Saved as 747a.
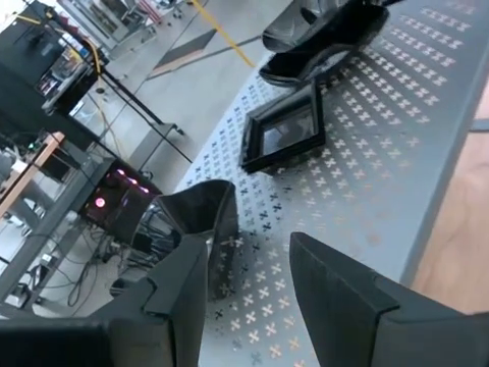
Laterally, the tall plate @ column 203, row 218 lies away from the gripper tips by 1.9 cm to the left.
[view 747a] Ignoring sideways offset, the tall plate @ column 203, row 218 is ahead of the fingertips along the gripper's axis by 11.6 cm.
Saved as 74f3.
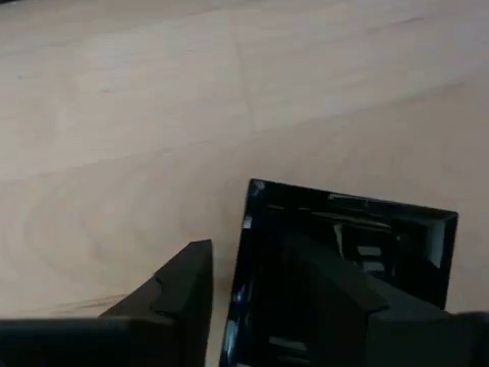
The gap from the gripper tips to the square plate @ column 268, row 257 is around 1.9 cm.
